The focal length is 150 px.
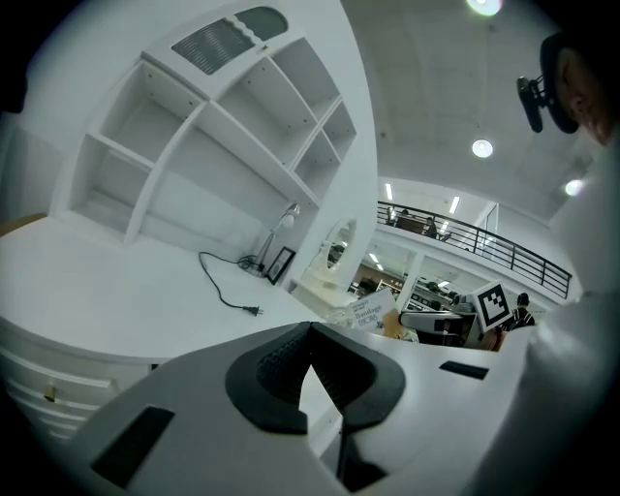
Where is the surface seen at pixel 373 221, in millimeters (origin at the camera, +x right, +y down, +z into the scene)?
(1076, -470, 2340)

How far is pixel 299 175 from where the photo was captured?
0.93 metres

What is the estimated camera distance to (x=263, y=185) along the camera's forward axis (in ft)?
2.57

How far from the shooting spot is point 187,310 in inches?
9.97

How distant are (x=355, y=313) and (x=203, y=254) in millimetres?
701

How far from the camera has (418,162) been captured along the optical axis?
147.14 inches

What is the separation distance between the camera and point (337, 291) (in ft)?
5.60

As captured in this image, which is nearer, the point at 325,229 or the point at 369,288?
the point at 325,229

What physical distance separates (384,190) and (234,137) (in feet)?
19.82

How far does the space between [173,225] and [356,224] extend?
5.944 feet

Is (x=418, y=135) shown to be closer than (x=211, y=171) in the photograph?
No

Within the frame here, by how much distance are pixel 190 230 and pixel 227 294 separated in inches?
16.08

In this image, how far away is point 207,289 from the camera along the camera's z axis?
0.39 m

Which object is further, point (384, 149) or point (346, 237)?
point (384, 149)

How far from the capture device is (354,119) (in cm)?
109.2

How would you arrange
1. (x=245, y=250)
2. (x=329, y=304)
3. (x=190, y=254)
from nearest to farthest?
(x=190, y=254)
(x=245, y=250)
(x=329, y=304)

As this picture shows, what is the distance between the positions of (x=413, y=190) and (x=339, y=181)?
5090mm

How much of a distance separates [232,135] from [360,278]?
5791mm

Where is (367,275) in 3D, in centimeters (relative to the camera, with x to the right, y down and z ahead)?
(225.2, 103.6, 543.7)

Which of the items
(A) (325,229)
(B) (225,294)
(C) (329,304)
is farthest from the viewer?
(A) (325,229)

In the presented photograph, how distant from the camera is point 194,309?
270mm

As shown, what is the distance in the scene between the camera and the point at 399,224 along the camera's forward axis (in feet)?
13.38

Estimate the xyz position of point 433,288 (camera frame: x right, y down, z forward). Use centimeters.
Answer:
(324.2, 102.8, 310.5)
